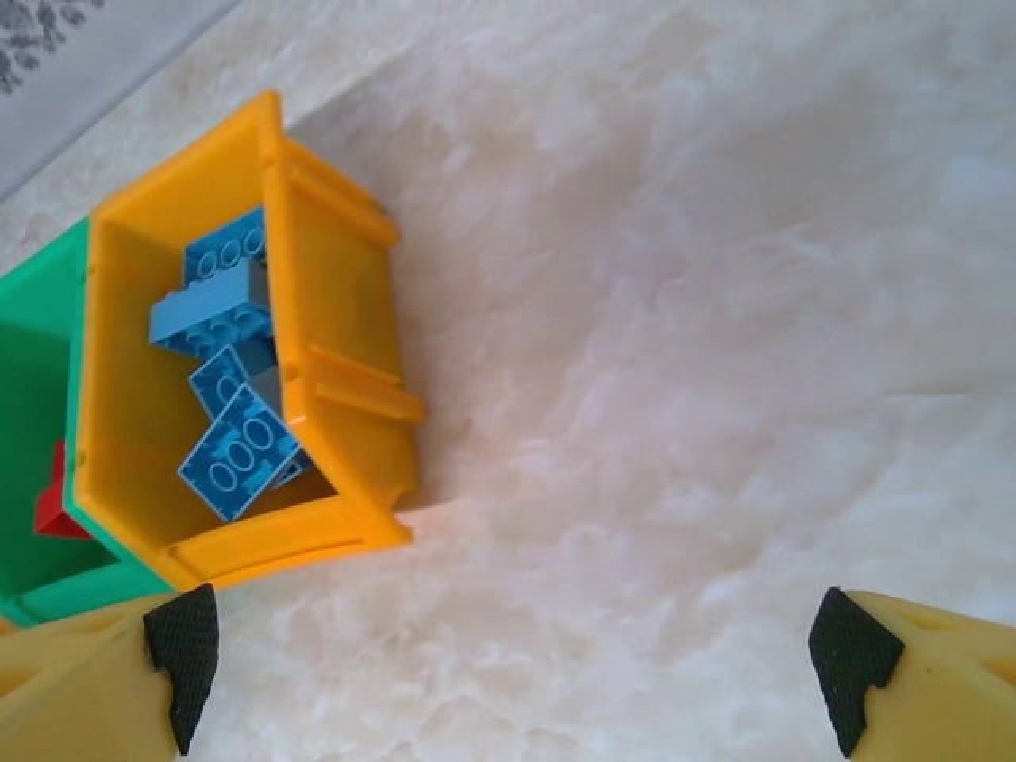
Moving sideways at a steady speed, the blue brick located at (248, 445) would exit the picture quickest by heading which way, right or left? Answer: left
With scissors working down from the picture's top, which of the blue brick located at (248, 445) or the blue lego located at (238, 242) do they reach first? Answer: the blue lego
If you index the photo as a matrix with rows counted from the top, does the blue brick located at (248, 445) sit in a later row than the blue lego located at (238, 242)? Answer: yes
